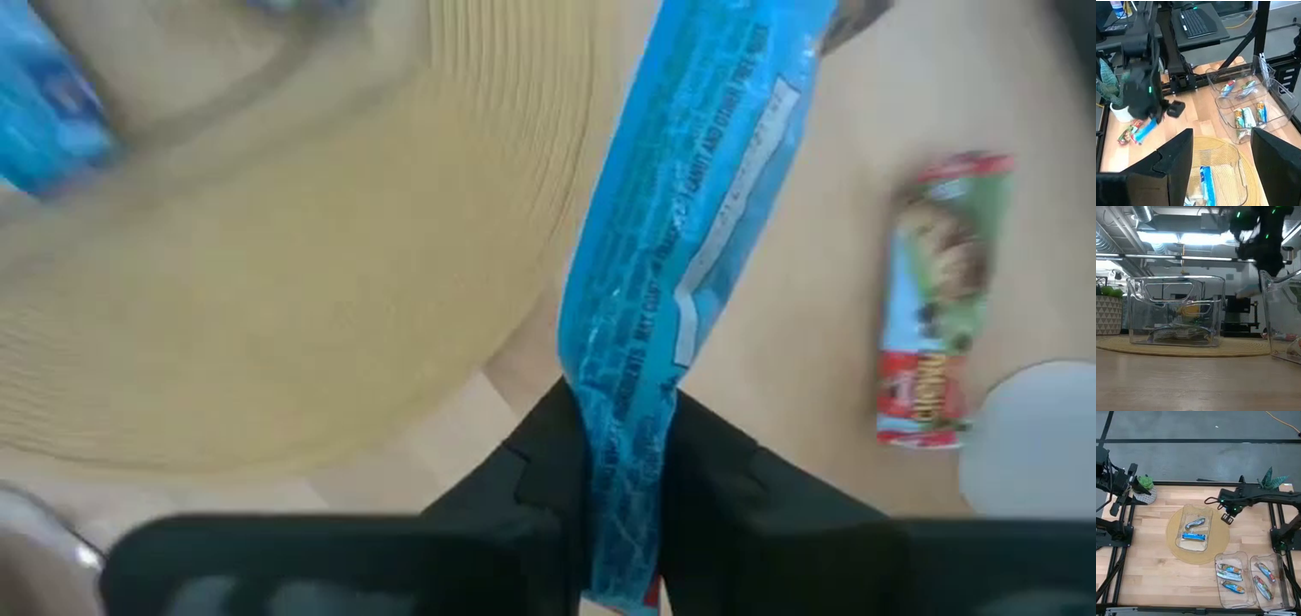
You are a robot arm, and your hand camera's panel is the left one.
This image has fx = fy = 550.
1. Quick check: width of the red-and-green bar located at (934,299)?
It measures about 1.6 inches.
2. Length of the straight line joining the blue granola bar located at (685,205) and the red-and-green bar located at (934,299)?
Around 8.1 inches, point to point.
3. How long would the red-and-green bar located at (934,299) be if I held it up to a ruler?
close to 5.0 inches
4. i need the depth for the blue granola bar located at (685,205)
The blue granola bar located at (685,205) sits about 3.0 inches away.
